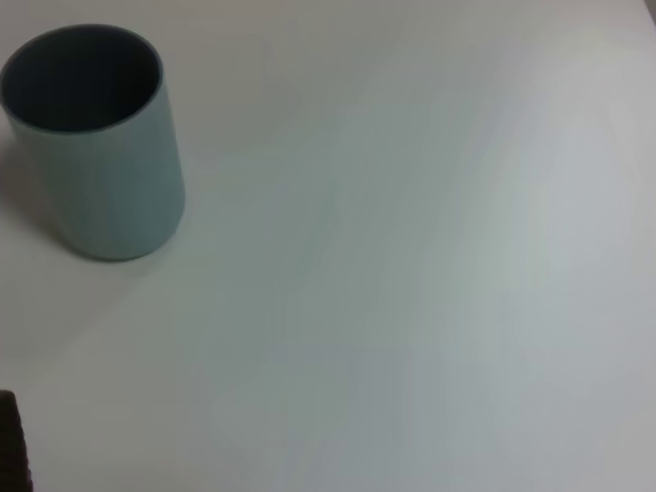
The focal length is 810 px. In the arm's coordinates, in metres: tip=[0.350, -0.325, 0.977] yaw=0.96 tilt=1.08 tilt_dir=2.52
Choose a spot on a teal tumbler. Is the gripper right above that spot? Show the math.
Teal tumbler: pixel (99, 141)
Where the gripper would land: below the picture
Error right in the picture ~ -0.095 m
Error up in the picture ~ 0.181 m
Picture right, in the arm's axes = (cos(yaw), sin(yaw)) = (cos(0.96), sin(0.96)) = (0.574, 0.819)
Picture up, in the arm's axes = (-sin(yaw), cos(yaw)) = (-0.819, 0.574)
Move = error right * picture right + error up * picture up = -0.095 * (0.574, 0.819) + 0.181 * (-0.819, 0.574) = (-0.203, 0.026) m
Goal = tip + move = (0.350, -0.325) + (-0.203, 0.026) = (0.147, -0.299) m
Length of the move = sqrt((-0.203)**2 + 0.026**2) = 0.205 m
Lined up (within 0.02 m)? 0.205 >= 0.02, so no
